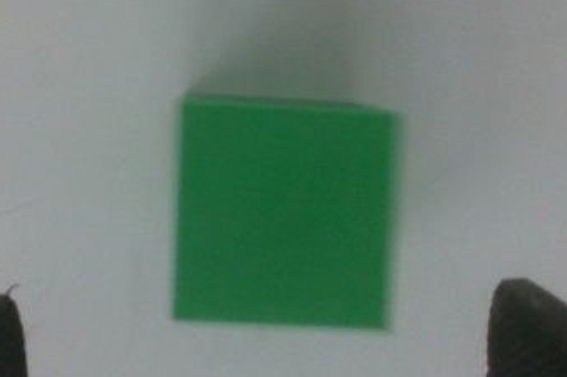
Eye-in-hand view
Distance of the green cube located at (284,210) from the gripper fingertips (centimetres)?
4.7
